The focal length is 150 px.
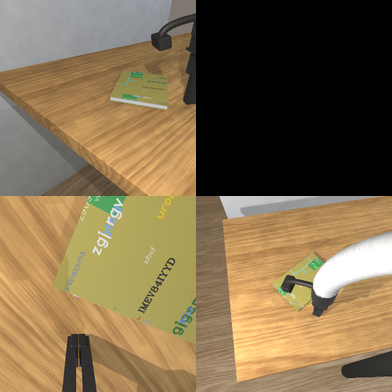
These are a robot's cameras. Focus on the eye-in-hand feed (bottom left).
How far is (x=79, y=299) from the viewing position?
5.56 inches

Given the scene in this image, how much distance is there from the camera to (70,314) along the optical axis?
0.144 metres

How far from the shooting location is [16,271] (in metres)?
0.122

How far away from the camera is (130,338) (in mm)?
166

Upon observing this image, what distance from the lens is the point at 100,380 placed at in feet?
0.586

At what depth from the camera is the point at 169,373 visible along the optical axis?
0.632 ft

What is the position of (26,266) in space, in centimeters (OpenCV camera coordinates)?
(-6.3, -2.4, 12.2)

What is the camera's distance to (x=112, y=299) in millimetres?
135

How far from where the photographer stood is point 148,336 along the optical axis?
16.9 centimetres

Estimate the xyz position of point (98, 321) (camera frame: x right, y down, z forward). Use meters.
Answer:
(0.000, 0.028, 0.153)

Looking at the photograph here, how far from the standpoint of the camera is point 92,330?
0.155 meters

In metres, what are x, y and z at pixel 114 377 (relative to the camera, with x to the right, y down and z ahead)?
(0.019, 0.100, 0.181)

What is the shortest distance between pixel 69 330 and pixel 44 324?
0.086 ft
